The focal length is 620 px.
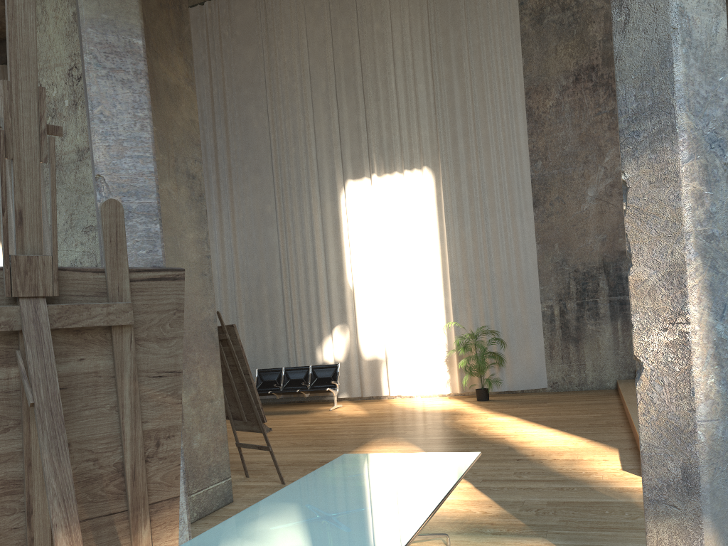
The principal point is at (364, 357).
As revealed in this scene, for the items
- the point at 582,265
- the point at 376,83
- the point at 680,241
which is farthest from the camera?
the point at 376,83

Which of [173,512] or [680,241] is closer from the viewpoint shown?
[173,512]

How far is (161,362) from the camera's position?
1439 millimetres

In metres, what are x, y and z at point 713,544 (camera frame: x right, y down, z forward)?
(1.41, 0.75, 2.52)

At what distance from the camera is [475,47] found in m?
11.5

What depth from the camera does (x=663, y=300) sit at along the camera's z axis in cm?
259

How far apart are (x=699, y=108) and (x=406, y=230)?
983 centimetres

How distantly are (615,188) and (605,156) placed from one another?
605mm

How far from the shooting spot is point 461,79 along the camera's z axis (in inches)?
457

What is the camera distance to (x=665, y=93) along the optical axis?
98.4 inches

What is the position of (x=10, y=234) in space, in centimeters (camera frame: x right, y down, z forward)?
(-884, -306, 1562)

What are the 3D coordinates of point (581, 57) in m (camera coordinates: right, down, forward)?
(3.84, -5.28, 11.02)

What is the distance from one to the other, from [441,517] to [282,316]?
925cm

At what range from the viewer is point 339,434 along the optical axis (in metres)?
8.67

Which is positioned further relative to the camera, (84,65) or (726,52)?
(84,65)

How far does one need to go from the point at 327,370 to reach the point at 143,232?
8656 millimetres

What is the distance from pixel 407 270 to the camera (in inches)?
481

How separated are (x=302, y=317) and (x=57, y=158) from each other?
861 cm

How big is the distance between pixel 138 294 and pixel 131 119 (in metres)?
2.52

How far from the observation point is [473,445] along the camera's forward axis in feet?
23.1

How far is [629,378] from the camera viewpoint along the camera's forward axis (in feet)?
36.4

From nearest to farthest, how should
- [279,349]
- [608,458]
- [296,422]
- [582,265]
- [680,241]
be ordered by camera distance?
[680,241] → [608,458] → [296,422] → [582,265] → [279,349]

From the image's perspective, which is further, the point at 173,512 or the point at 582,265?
the point at 582,265
